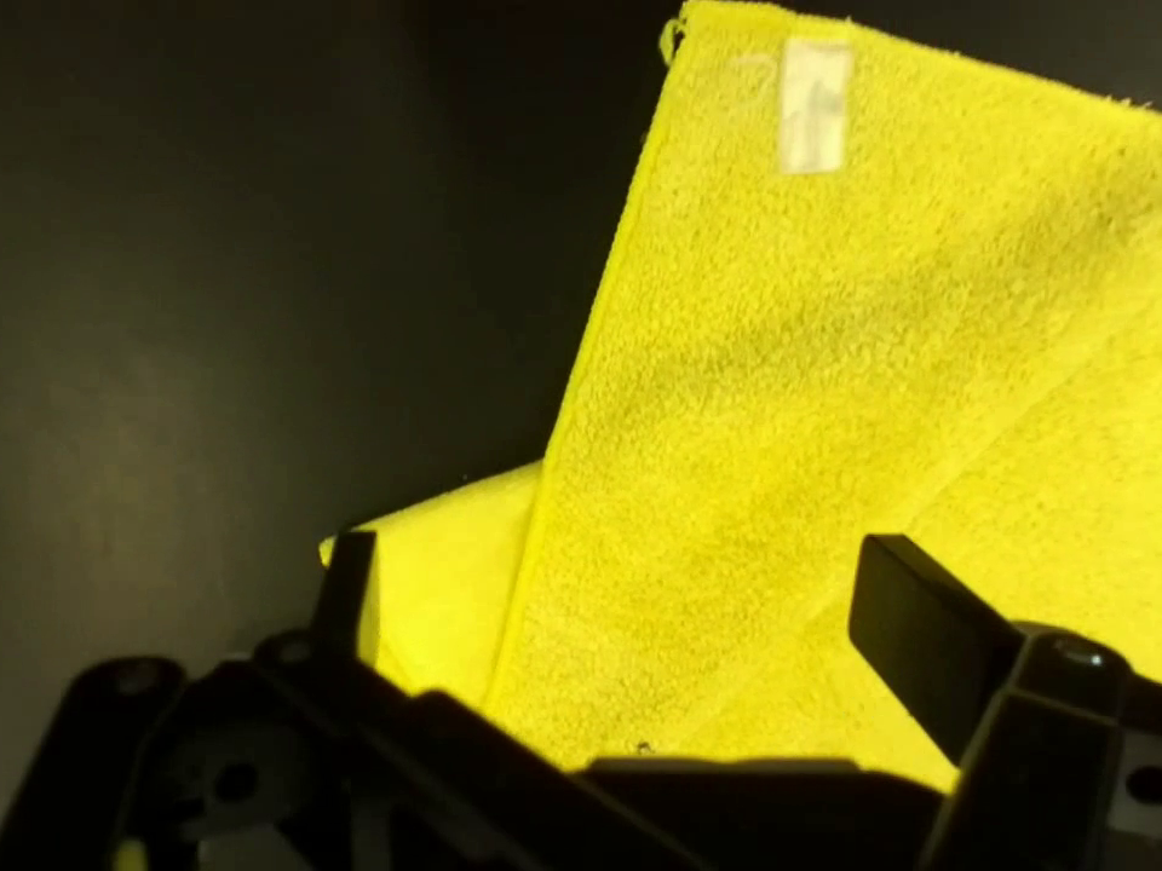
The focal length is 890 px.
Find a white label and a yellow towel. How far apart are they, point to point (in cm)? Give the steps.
White label: at (815, 108), depth ~ 26.9 cm
Yellow towel: at (860, 364), depth ~ 27.6 cm
Difference across the image ~ 7.9 cm
Depth difference = 27.6 - 26.9 = 0.7 cm
Straight-line distance = sqrt(difference across the image**2 + depth difference**2) = sqrt(7.9**2 + 0.7**2) = 7.9 cm
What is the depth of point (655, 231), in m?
0.285
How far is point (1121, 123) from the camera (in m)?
0.253
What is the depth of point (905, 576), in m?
0.142
